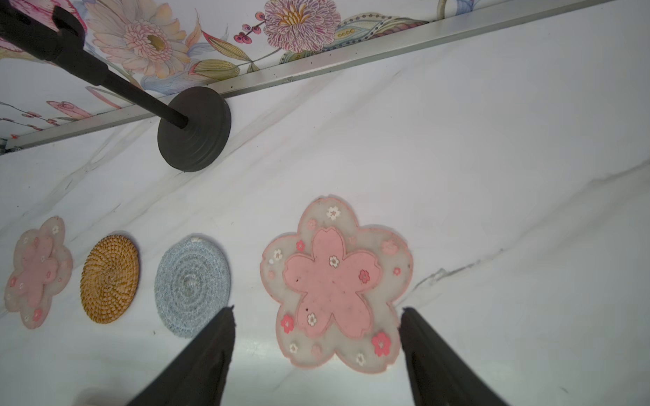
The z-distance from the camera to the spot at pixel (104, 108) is 15.7in.
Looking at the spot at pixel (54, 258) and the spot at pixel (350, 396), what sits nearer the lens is the spot at pixel (350, 396).
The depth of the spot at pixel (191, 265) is 11.0in.
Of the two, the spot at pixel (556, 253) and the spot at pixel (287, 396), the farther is the spot at pixel (287, 396).
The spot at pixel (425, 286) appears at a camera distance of 8.5in.
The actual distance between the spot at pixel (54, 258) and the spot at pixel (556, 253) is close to 24.5in.
